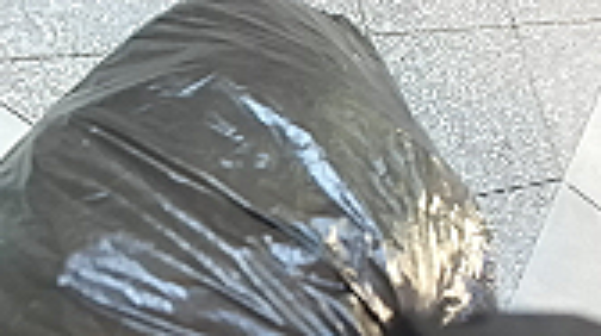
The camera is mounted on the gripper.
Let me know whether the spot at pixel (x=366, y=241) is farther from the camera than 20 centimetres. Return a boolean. false
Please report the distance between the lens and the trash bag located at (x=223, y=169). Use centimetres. 12 centimetres
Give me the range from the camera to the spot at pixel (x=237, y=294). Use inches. 4 inches
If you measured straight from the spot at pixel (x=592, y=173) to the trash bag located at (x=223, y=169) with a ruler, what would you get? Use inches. 52 inches
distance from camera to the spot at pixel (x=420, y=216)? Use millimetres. 125 millimetres
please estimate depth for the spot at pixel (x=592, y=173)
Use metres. 1.04 metres
